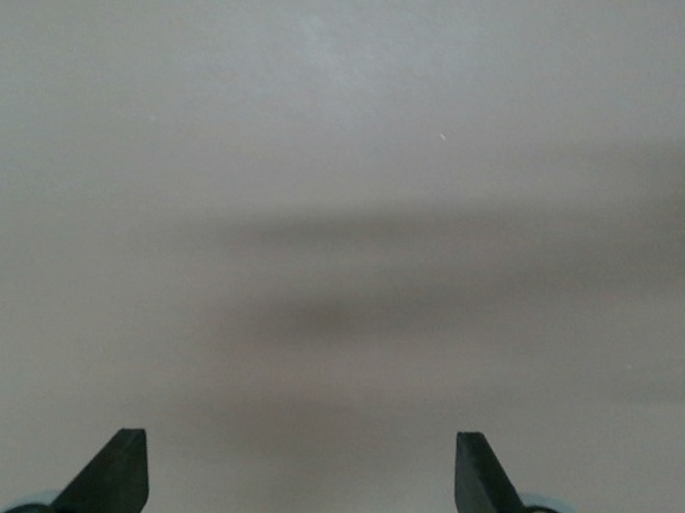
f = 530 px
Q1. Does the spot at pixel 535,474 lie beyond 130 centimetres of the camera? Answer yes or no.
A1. no

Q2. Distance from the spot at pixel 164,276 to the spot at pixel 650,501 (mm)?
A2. 579 millimetres

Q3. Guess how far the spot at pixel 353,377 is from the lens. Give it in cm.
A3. 55.1 centimetres

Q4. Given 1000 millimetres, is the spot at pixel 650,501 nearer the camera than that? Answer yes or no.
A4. yes

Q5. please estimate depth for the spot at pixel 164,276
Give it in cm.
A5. 52.9 centimetres

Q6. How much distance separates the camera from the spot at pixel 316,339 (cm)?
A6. 54.2 centimetres

